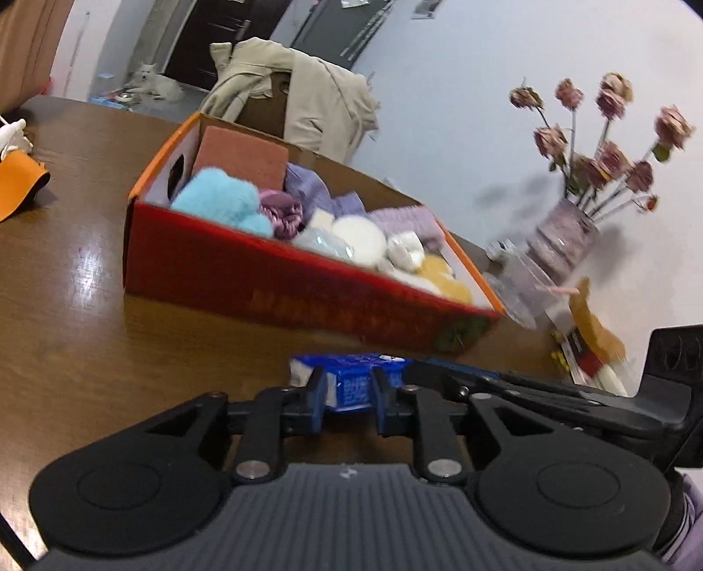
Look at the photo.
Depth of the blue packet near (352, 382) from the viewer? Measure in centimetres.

15.3 centimetres

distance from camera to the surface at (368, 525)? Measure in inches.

1.7 inches

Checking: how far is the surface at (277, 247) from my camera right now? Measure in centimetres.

18.7 centimetres

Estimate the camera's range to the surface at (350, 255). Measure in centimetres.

25.7 centimetres

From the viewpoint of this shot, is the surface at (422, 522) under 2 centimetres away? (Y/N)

N

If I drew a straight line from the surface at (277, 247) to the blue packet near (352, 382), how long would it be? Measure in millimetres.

89 millimetres

